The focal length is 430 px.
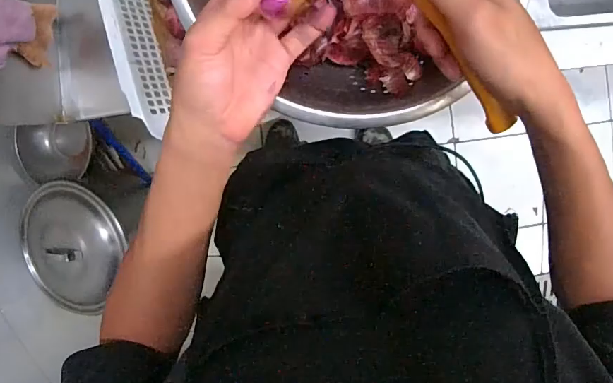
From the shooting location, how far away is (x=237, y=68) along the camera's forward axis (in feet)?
0.994

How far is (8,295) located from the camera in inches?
37.73

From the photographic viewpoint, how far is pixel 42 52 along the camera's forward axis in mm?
542

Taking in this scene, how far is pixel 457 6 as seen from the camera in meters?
0.217

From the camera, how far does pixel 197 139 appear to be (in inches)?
11.52

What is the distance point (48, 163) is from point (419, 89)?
4.105ft

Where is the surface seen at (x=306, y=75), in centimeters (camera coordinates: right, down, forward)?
(0.1, -11.3, 41.4)

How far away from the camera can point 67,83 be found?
1.998 ft

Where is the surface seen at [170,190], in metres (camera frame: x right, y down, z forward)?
(-0.099, 0.000, 0.307)

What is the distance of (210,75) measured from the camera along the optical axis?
274 mm

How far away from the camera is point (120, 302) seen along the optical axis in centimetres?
34.2

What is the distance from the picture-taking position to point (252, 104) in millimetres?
300

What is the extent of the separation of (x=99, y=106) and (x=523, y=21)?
0.598 m

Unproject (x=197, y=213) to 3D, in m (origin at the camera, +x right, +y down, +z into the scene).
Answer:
(-0.082, 0.017, 0.322)
